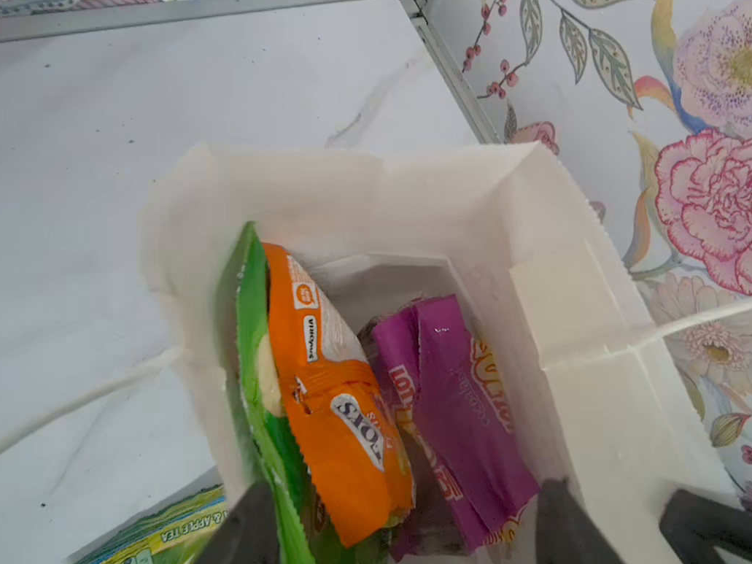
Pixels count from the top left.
[request] Current distance from fingertips to the purple pack at pixel (459, 413) in meters? Number only.
[reply] 0.201
[request] Does aligning the hand with the green chips bag at pixel (262, 413) involve moving right? (Y/N)
[reply] N
[request] What is the depth gap between the gripper fingertips and the green chips bag at pixel (262, 413), along the approach direction only in meters? Number only.
[reply] 0.082
